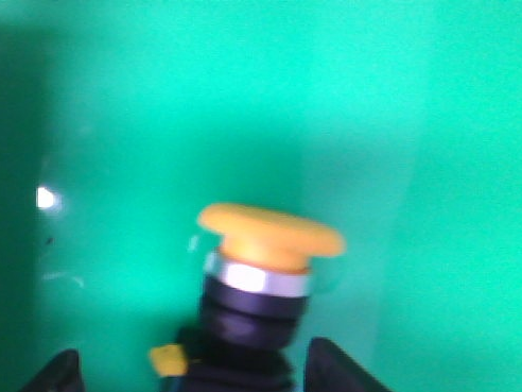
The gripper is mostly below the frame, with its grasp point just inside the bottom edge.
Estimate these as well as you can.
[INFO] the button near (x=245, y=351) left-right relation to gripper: Right.
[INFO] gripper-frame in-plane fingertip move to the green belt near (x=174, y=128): Left by 1 centimetre, up by 5 centimetres.
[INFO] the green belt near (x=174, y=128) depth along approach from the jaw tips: 3 centimetres.
